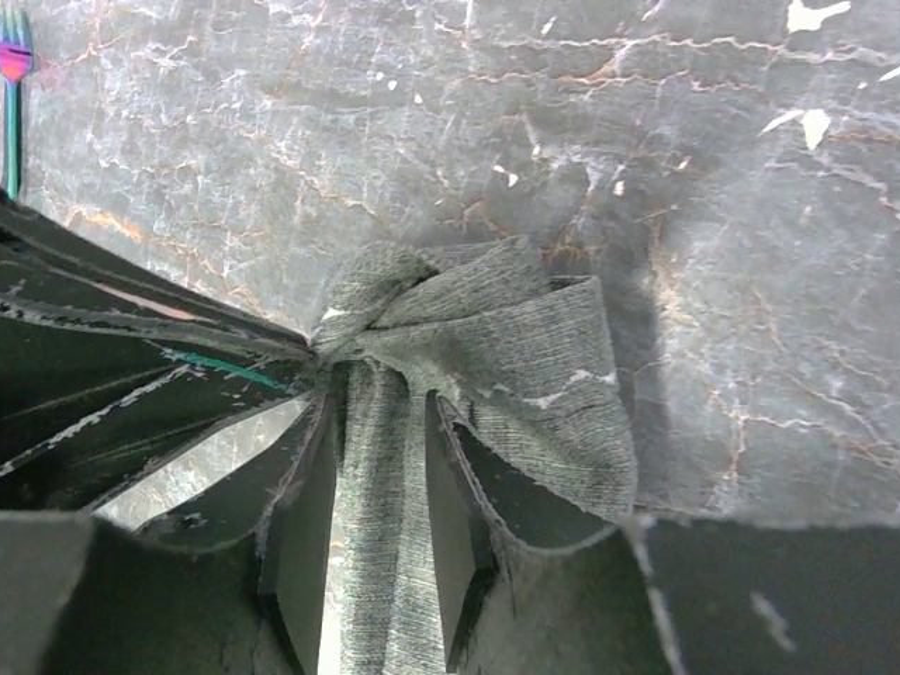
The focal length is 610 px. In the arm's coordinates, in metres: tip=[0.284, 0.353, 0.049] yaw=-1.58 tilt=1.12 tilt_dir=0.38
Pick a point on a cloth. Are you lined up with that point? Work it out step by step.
Cloth: at (449, 319)
Spot straight below the gripper: (465, 406)
Error right in the picture ≈ 0.017 m, after correcting for the viewing angle (in raw pixels, the point is left of the landing spot)
Error up in the picture ≈ 0.021 m
Picture right, in the arm's axes = (cos(yaw), sin(yaw)) = (cos(-1.58), sin(-1.58)) = (-0.009, -1.000)
Picture up, in the arm's axes = (-sin(yaw), cos(yaw)) = (1.000, -0.009)
Move = error right × picture right + error up × picture up = 0.017 × (-0.009, -1.000) + 0.021 × (1.000, -0.009) = (0.021, -0.017) m
New position = tip + move = (0.284, 0.353) + (0.021, -0.017) = (0.305, 0.336) m
Distance to move = √(0.021² + (-0.017)²) = 0.027 m
Lined up (within 0.02 m)? 0.027 ≥ 0.02, so no
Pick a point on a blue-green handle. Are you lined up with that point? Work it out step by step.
Blue-green handle: at (10, 85)
Spot straight below the gripper: (465, 406)
Error right in the picture ≈ -0.344 m
Error up in the picture ≈ 0.212 m
Picture right, in the arm's axes = (cos(yaw), sin(yaw)) = (cos(-1.58), sin(-1.58)) = (-0.009, -1.000)
Picture up, in the arm's axes = (-sin(yaw), cos(yaw)) = (1.000, -0.009)
Move = error right × picture right + error up × picture up = -0.344 × (-0.009, -1.000) + 0.212 × (1.000, -0.009) = (0.215, 0.342) m
New position = tip + move = (0.284, 0.353) + (0.215, 0.342) = (0.499, 0.695) m
Distance to move = √(0.215² + 0.342²) = 0.404 m
Lined up (within 0.02 m)? 0.404 ≥ 0.02, so no
